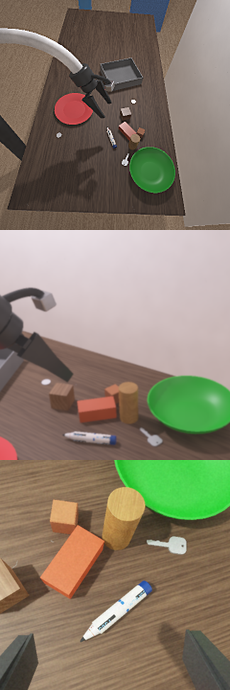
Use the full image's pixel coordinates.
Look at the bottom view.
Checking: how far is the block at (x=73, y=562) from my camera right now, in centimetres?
26.9 cm
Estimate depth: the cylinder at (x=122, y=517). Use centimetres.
23.5 cm
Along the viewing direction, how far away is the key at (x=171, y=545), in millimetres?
322 mm
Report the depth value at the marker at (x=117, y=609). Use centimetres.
27.2 cm
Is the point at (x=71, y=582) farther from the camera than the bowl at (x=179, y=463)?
no
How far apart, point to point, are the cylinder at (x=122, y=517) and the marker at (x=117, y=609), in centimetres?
10.8 cm
